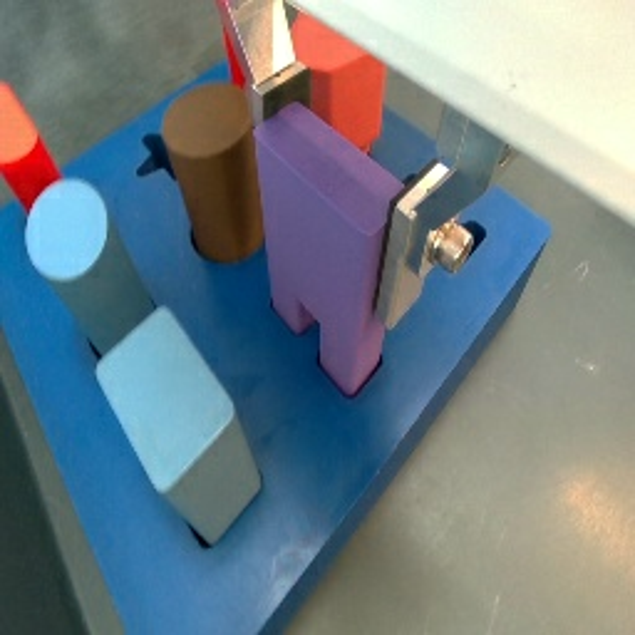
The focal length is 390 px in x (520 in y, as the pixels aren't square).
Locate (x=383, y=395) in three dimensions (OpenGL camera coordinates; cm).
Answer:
(3.1, -2.4, -16.3)

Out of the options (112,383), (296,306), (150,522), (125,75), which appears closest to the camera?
(112,383)

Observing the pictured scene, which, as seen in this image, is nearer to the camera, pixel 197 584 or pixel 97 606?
pixel 197 584

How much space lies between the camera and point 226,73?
0.271 meters

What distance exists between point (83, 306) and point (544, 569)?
21.4 cm

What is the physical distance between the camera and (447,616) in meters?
0.170

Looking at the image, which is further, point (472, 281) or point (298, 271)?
point (472, 281)

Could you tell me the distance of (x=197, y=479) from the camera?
0.360 ft

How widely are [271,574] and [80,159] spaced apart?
0.719 feet

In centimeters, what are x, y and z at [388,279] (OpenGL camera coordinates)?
(2.6, 1.0, -12.9)

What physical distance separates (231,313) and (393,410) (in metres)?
0.081

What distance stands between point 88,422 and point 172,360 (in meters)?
0.073

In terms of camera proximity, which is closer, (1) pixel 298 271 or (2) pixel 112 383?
(2) pixel 112 383

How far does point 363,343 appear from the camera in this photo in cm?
15.2

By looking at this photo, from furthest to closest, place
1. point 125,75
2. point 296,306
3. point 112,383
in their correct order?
point 125,75 > point 296,306 > point 112,383

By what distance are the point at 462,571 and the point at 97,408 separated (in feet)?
0.565

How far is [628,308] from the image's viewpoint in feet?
0.766

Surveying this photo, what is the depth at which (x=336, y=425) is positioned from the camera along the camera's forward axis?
0.159 m

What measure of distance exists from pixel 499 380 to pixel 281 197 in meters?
0.151

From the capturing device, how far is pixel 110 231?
14.2cm

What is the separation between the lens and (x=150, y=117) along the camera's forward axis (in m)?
0.255

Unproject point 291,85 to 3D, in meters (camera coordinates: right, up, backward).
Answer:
(-0.007, 0.067, -0.146)

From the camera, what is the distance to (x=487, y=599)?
0.172m
